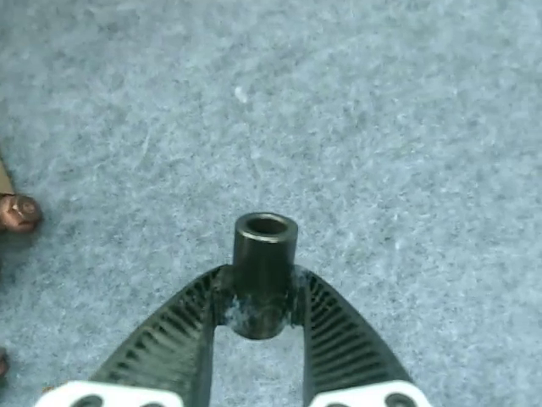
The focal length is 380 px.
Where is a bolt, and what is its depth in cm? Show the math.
Location: (19, 209)
Opposite edges: (20, 195), (20, 231)
Apparent span = 231 − 195 = 36 px
Physical span ≈ 1.8 cm
Distance = focal length × physical span ÷ apparent span = 380 × 1.8 ÷ 36 = 19.0 cm
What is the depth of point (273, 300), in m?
0.111
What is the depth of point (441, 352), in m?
0.168
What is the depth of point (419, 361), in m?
0.170
